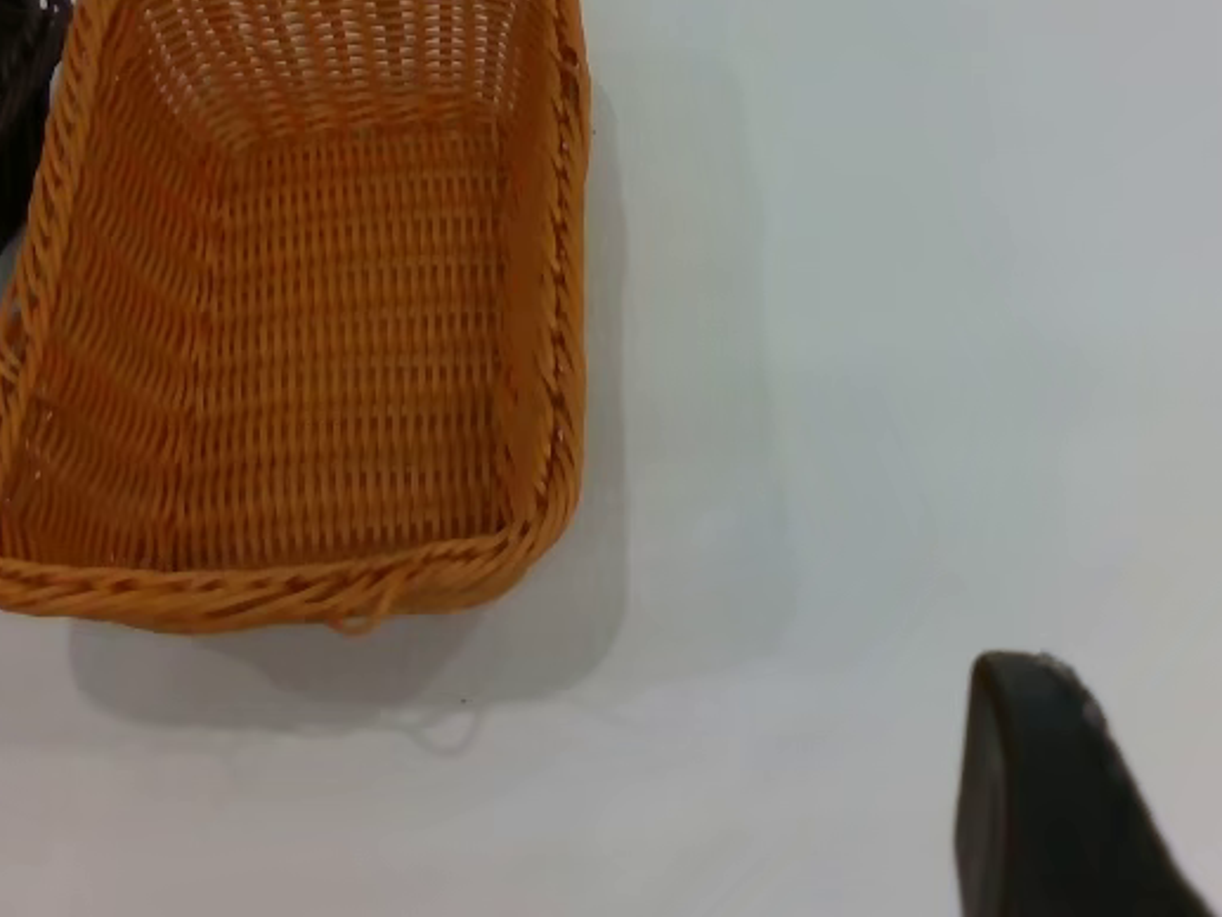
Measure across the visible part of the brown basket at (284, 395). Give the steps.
Actual span: about 19.6 cm
Edges: (25, 245), (580, 292)
Span in the image = sqrt((580 - 25)^2 + (292 - 245)^2) = 557 px
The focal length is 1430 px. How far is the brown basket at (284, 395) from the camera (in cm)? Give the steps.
Depth = focal length * actual span / span in the image = 1430 * 19.6 / 557 = 50.3 cm
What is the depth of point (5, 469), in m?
0.453
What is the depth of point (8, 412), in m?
0.464
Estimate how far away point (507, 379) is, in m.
0.539
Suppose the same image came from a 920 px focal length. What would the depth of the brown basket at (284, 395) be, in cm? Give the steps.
Depth = focal length * actual span / span in the image = 920 * 19.6 / 557 = 32.4 cm
